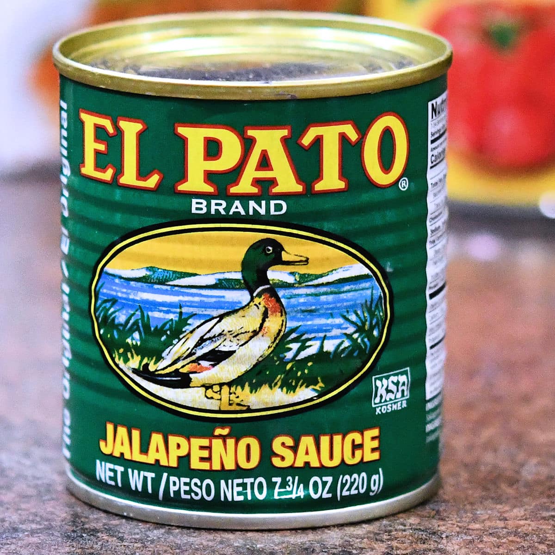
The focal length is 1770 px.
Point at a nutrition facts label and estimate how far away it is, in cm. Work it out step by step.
Pixel: (436, 243)
Edge pixels: (432, 397), (439, 97)
Size in the image = √((439 − 432)² + (397 − 97)²) = 300 px
Real size ≈ 5.2 cm
Distance = focal length × real size ÷ size in the image = 1770 × 5.2 ÷ 300 = 30.7 cm
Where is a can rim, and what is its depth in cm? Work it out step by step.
Pixel: (252, 88)
Edge pixels: (55, 60), (449, 58)
Size in the image = √((449 − 55)² + (60 − 58)²) = 394 px
Real size ≈ 6.5 cm
Distance = focal length × real size ÷ size in the image = 1770 × 6.5 ÷ 394 = 29.2 cm
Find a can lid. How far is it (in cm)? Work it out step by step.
Pixel: (253, 56)
Edge pixels: (53, 53), (450, 56)
Size in the image = √((450 − 53)² + (56 − 53)²) = 397 px
Real size ≈ 7.2 cm
Distance = focal length × real size ÷ size in the image = 1770 × 7.2 ÷ 397 = 32.1 cm
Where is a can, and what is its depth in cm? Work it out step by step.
Pixel: (252, 268)
Edge pixels: (252, 11), (252, 528)
Size in the image = 528 − 11 = 517 px
Real size ≈ 8.7 cm
Distance = focal length × real size ÷ size in the image = 1770 × 8.7 ÷ 517 = 29.8 cm
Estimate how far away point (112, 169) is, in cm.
29.6
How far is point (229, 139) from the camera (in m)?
0.288
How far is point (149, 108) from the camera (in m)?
0.289
